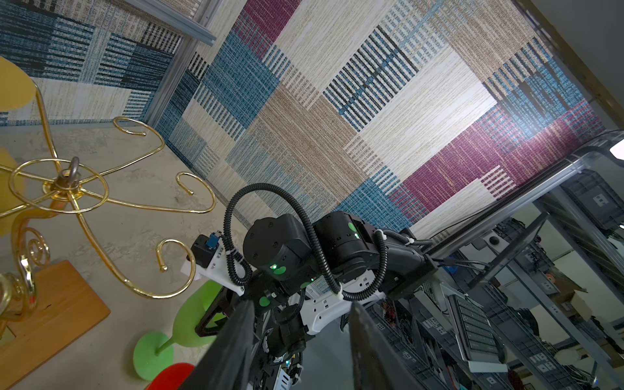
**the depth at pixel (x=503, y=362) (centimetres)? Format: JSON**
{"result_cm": 73.8}

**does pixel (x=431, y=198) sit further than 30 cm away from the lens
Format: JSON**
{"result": true}

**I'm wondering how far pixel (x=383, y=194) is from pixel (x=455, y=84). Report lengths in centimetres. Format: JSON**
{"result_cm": 34.0}

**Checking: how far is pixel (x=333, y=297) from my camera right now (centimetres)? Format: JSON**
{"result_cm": 49.3}

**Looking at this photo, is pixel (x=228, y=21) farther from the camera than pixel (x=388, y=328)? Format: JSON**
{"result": false}

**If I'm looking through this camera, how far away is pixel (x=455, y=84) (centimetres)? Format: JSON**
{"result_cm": 58.3}

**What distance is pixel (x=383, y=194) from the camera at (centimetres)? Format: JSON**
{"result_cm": 71.6}

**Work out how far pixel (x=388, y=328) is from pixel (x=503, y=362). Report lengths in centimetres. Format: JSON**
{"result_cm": 169.8}

